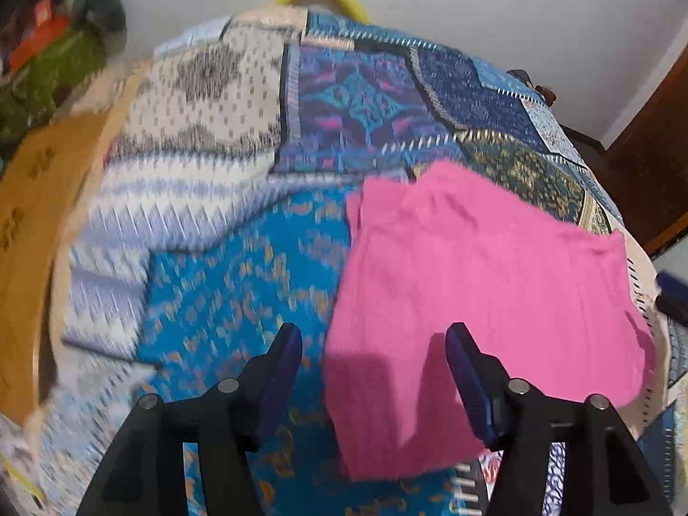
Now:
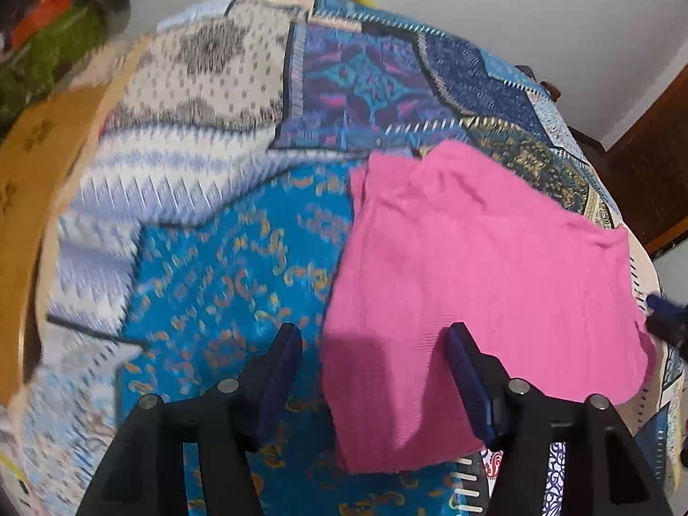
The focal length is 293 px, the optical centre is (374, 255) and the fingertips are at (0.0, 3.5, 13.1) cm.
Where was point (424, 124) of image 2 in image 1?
[418, 141]
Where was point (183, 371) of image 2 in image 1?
[197, 390]
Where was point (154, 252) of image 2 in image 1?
[163, 278]
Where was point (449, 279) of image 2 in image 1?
[442, 300]
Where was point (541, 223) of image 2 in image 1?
[534, 237]
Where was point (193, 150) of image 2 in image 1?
[196, 177]
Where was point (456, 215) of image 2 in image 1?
[448, 236]
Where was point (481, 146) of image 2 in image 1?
[475, 161]
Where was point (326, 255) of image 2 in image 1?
[326, 281]
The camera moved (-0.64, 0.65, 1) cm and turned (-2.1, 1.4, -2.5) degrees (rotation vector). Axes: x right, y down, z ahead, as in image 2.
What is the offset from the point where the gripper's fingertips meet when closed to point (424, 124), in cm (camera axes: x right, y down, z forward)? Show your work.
Same point in image 1: (418, 141)
Lens distortion: small
With the camera's turn undone = (418, 141) rotated by (2.1, -1.4, 2.5) degrees = (417, 131)
Disparity in x = 417 - 424 = -7 px, too small to triangulate
Depth ≈ 28.8 cm
Right of the camera ≈ 5.3 cm
Down from the camera ≈ -14.1 cm
From the fingertips = (right, down, depth) - fingertips = (5.3, -14.1, 28.8) - (0.0, 3.5, 13.1) = (5.3, -17.6, 15.7) cm
Between the fingers? no
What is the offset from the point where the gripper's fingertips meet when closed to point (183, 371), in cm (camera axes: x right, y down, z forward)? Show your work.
Same point in image 1: (197, 390)
Lens distortion: too large to triangulate
Depth ≈ 14.2 cm
Right of the camera ≈ -11.8 cm
Down from the camera ≈ 7.2 cm
From the fingertips = (right, down, depth) - fingertips = (-11.8, 7.2, 14.2) - (0.0, 3.5, 13.1) = (-11.8, 3.7, 1.1) cm
Between the fingers? no
